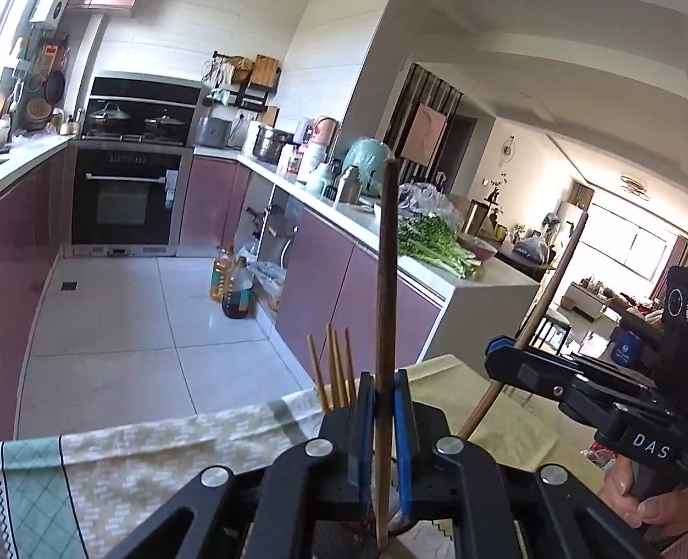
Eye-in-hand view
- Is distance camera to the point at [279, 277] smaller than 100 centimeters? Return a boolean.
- false
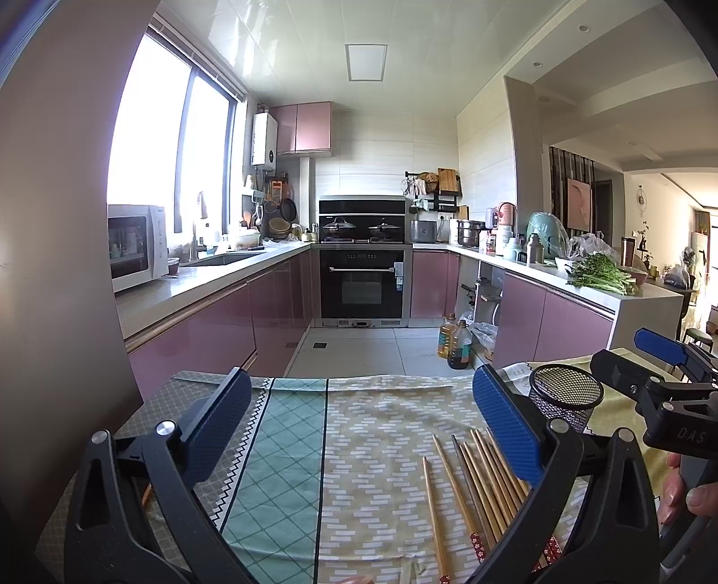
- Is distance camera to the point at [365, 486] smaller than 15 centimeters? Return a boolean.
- false
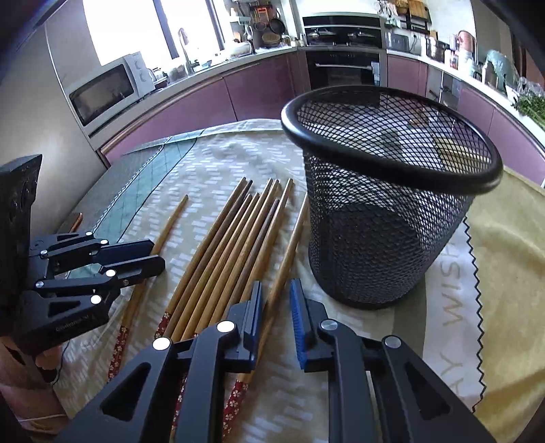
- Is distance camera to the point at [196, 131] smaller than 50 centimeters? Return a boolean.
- true
